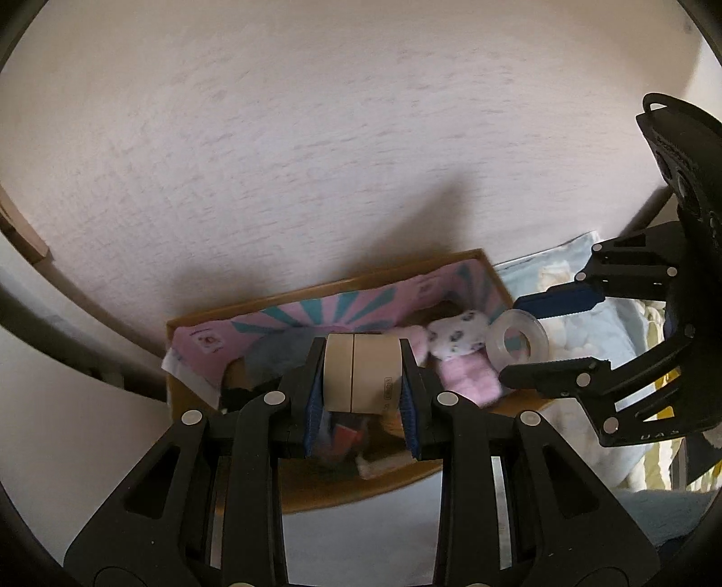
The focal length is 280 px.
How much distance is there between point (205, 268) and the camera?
185 millimetres

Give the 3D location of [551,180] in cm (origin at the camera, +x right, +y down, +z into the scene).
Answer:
(18.4, -11.0, 20.2)

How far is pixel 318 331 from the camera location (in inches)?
9.80

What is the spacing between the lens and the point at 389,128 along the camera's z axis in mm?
134

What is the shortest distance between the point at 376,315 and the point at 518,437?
0.21 meters

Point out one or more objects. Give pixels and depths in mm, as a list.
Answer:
- brown cardboard box (253, 303): 212 mm
- beige tape roll (361, 373): 102 mm
- pale wood-grain desktop (293, 158): 136 mm
- spotted white sock (456, 337): 254 mm

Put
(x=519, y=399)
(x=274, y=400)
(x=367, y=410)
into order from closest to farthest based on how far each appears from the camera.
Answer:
(x=274, y=400) → (x=367, y=410) → (x=519, y=399)

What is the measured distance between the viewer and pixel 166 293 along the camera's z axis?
191mm

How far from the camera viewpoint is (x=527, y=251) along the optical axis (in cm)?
31.5

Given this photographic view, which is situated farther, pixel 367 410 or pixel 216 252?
pixel 216 252

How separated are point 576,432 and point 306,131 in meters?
0.47

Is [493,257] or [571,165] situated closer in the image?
[571,165]

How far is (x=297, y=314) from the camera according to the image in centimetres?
23.2

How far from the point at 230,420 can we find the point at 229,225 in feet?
0.42

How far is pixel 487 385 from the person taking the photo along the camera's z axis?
240 mm

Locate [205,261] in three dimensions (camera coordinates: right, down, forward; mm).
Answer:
(-112, -25, 179)

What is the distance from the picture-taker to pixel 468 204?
8.21 inches

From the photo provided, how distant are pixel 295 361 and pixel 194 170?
0.17 m
